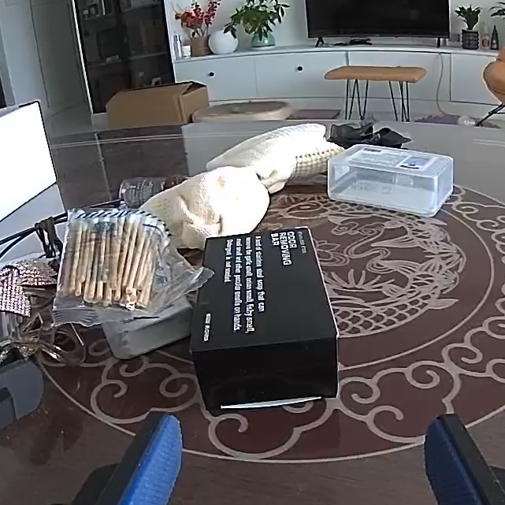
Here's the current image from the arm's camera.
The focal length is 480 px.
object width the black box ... 56 mm
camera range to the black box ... 190 mm
